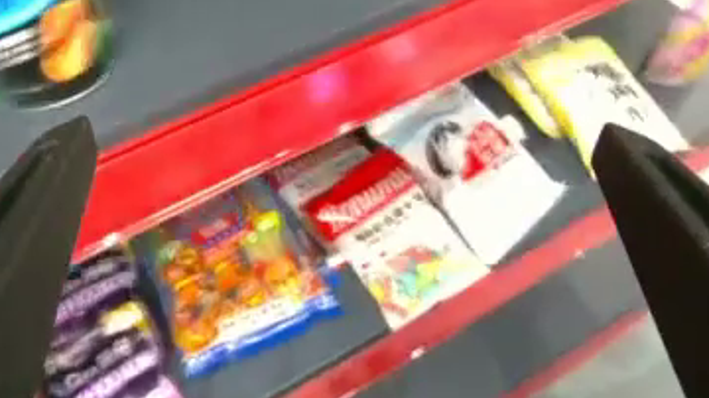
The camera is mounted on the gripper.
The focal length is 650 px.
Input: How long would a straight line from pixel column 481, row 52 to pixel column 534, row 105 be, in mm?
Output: 523 mm
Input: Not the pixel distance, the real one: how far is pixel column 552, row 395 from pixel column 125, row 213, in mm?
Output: 1013 mm
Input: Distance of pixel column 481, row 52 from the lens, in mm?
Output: 334 mm
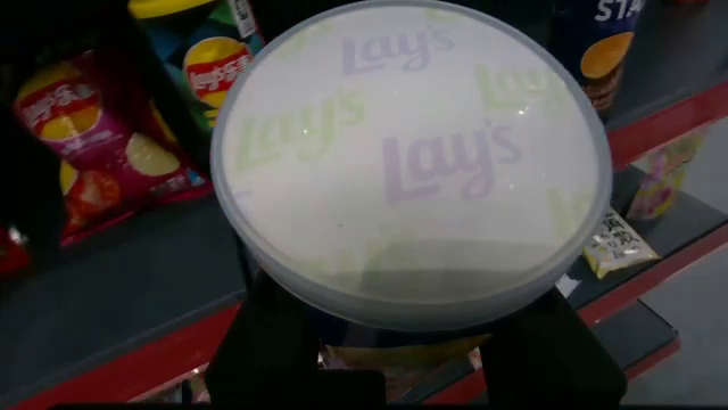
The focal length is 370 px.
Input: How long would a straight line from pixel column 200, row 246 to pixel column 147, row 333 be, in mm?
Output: 93 mm
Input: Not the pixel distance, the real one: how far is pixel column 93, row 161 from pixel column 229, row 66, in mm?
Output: 235 mm
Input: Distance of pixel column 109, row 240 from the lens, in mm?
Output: 397 mm
